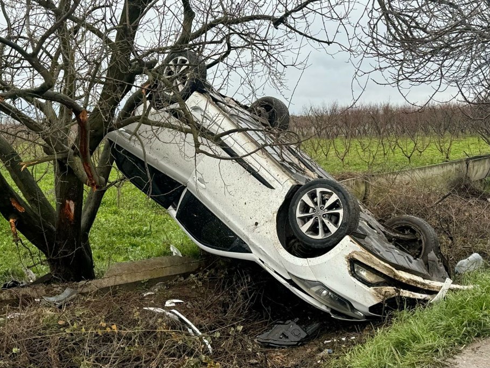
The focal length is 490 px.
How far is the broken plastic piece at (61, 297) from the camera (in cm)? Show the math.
Edges: (47, 303), (78, 291)
Real size ≈ 32.3 cm
Size in the image = sqrt((78 - 47)^2 + (303 - 291)^2) = 33 px
Depth = focal length * real size / size in the image = 490 * 32.3 / 33 = 479.6 cm
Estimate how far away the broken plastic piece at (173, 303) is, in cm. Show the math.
Edges: (164, 305), (184, 302)
Real size ≈ 20.3 cm
Size in the image = sqrt((184 - 164)^2 + (305 - 302)^2) = 20 px
Depth = focal length * real size / size in the image = 490 * 20.3 / 20 = 497.4 cm
